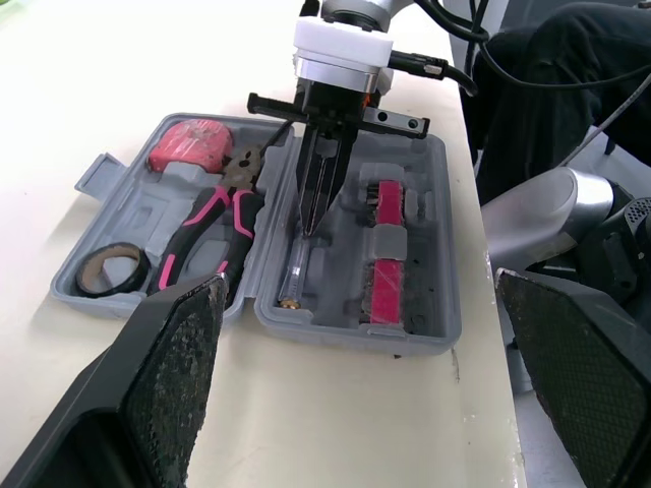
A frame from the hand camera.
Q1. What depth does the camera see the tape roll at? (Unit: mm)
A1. Looks like 242 millimetres.

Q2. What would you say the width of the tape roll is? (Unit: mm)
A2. I'd put it at 43 millimetres.

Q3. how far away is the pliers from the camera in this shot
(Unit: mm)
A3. Somewhere near 289 millimetres.

